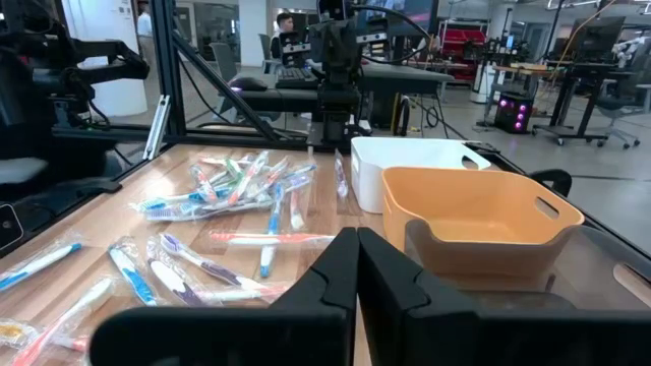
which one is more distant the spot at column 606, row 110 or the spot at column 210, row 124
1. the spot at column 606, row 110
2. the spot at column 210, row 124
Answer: 1
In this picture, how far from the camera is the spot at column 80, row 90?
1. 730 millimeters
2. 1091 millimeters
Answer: 1
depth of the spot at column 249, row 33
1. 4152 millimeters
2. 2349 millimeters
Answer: 1
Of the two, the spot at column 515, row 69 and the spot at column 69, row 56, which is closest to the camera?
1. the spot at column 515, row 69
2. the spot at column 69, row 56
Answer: 2
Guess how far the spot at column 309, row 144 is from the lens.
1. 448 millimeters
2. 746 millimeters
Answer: 2
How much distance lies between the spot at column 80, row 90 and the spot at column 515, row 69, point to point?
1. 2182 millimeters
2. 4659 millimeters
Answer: 2
